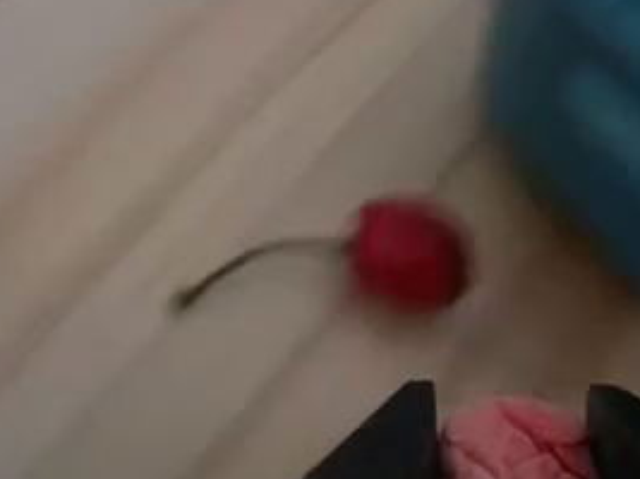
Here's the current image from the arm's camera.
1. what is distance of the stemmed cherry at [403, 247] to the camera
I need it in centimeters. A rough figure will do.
14 centimeters.
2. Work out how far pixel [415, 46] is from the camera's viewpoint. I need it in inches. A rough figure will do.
7 inches.
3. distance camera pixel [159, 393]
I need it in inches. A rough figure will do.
5 inches.
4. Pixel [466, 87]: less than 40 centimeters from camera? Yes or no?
Yes.
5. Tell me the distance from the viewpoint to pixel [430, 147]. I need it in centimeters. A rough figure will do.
16 centimeters.
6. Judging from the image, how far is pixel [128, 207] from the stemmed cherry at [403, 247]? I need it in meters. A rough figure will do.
0.05 meters.
